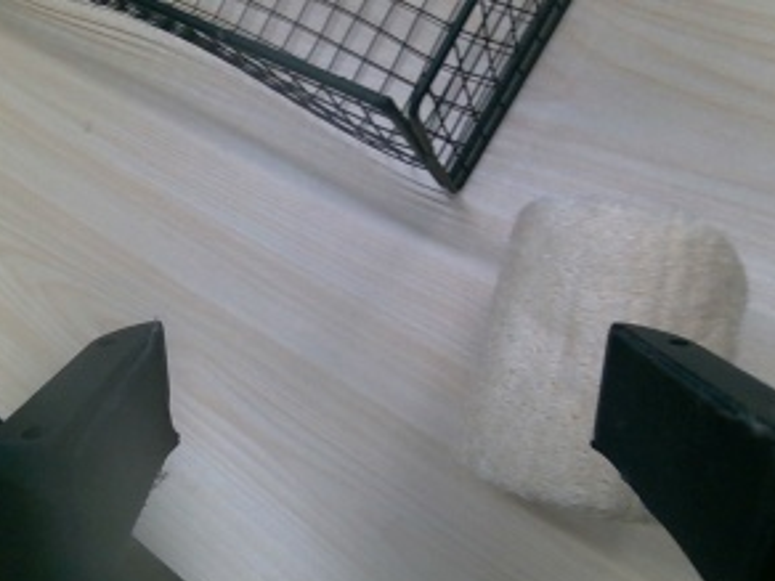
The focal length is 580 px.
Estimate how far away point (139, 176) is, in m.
0.27
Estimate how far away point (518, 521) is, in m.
0.20
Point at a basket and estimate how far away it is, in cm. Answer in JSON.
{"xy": [367, 59], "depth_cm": 23.1}
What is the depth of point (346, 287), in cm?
22.8
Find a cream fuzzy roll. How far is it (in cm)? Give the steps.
Location: (611, 263)
Opposite edges: (565, 506), (643, 211)
Size in the image = √((643 - 565)² + (506 - 211)²) = 305 px
Actual size ≈ 7.4 cm
Distance = focal length · actual size / size in the image = 580 · 7.4 / 305 = 14.1 cm
